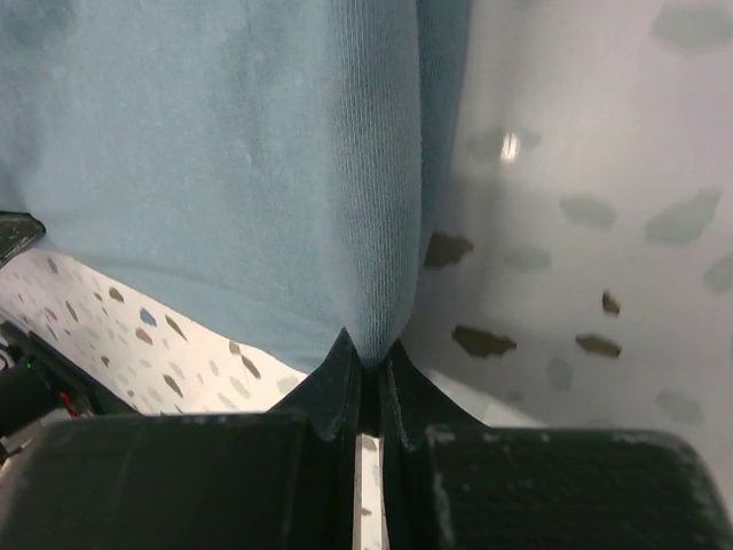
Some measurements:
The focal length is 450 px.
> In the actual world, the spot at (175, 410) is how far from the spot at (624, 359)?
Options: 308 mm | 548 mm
308 mm
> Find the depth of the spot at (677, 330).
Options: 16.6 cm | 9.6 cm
9.6 cm
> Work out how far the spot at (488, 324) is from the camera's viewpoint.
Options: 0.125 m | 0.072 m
0.125 m
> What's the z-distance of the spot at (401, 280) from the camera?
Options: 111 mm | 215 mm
111 mm
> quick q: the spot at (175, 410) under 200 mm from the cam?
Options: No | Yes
No
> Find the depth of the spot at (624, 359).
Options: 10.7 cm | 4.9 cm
10.7 cm
